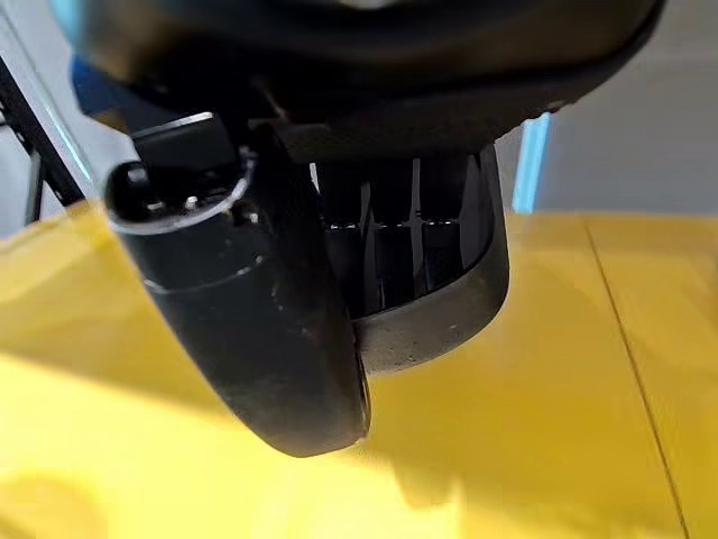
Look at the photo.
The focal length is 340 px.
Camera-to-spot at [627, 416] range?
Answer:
0.217 m
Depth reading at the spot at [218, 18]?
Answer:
0.040 m
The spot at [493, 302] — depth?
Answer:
0.087 m
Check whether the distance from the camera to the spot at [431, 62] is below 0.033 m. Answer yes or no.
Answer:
no
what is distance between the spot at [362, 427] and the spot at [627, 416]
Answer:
0.221 m
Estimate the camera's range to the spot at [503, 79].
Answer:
0.052 m
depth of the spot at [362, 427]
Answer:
0.087 m
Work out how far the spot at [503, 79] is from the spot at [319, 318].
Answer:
0.052 m
